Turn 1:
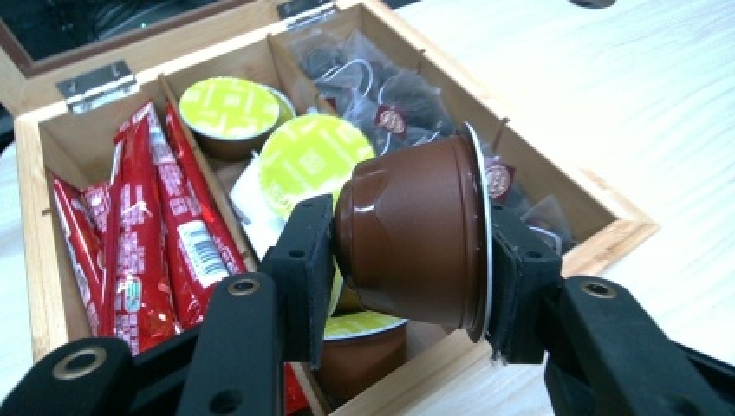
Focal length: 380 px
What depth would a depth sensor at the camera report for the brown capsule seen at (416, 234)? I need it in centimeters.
8.4 cm
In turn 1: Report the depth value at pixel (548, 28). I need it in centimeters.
35.4 cm
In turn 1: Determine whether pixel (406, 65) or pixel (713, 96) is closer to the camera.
Pixel (406, 65)
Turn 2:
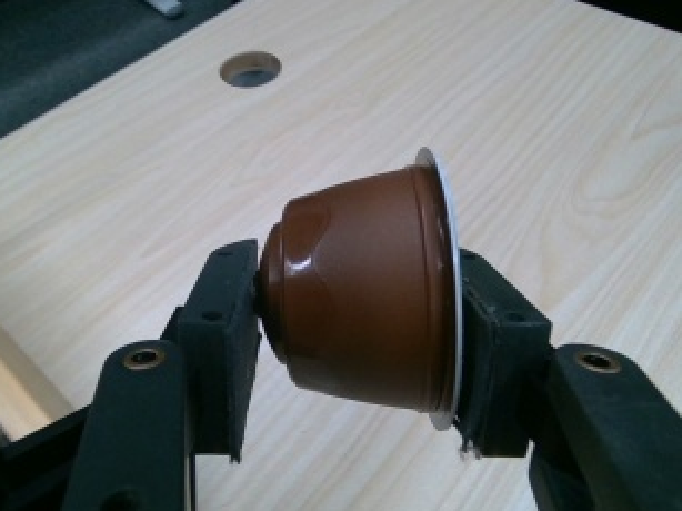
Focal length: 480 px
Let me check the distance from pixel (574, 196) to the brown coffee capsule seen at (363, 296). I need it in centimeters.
26.9 cm
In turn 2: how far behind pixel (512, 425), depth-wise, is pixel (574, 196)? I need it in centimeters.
22.9 cm
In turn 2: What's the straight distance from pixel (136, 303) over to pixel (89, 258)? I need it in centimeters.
4.7 cm
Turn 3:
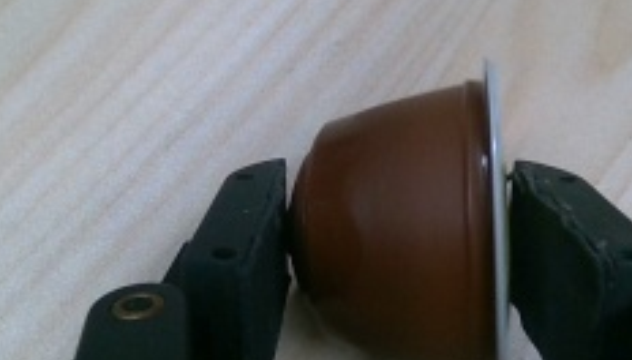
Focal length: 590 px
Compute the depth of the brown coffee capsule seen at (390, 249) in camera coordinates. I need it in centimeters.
8.4 cm
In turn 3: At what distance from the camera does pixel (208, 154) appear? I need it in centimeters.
12.8 cm
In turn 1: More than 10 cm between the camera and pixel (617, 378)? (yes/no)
No
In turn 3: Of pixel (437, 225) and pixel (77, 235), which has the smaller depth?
Pixel (437, 225)
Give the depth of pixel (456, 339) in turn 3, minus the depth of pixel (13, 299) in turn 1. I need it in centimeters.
-14.3 cm
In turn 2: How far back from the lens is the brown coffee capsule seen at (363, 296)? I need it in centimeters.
8.4 cm
